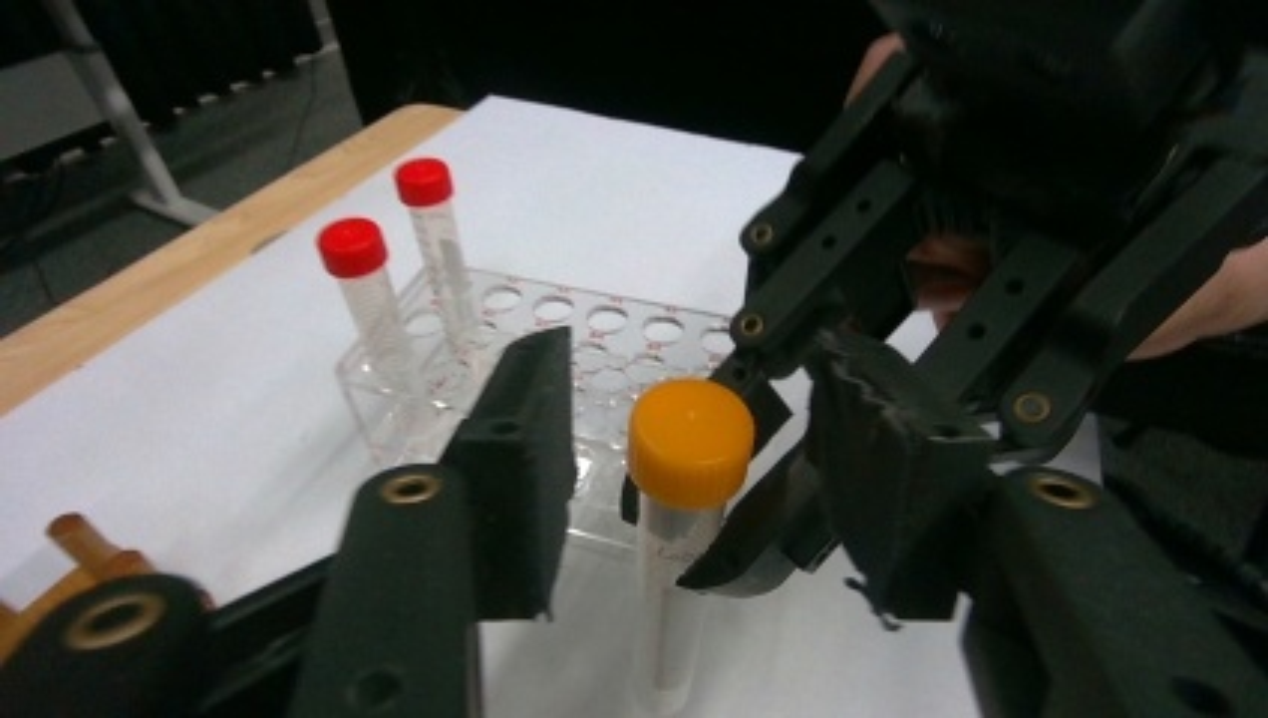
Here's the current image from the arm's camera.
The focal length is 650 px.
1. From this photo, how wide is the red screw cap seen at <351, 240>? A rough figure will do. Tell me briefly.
About 2 cm.
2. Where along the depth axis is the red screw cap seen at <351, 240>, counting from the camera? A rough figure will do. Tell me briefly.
It's roughly 21 cm from the lens.
